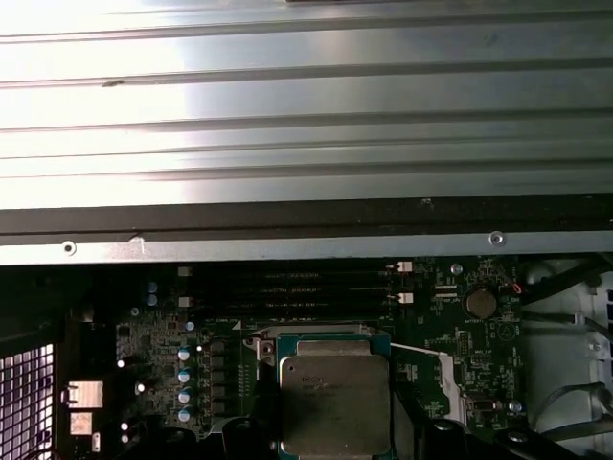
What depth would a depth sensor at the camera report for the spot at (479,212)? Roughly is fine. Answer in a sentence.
The spot at (479,212) lies at roughly 0.12 m from the camera.
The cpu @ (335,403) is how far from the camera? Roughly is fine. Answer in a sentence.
The cpu @ (335,403) has a depth from the camera of 0.14 m.
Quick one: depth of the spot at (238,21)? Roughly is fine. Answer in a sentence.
The spot at (238,21) has a depth from the camera of 0.31 m.
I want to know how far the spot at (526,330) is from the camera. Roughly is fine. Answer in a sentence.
Seen from the camera, the spot at (526,330) lies at a depth of 0.28 m.
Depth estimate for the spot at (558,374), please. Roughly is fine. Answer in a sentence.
The camera is separated from the spot at (558,374) by 0.27 m.
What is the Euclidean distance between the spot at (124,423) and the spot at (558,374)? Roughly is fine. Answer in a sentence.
The straight-line distance between the spot at (124,423) and the spot at (558,374) is 0.31 m.
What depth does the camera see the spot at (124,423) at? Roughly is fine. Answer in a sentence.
Measured from the camera, the spot at (124,423) is 0.26 m away.
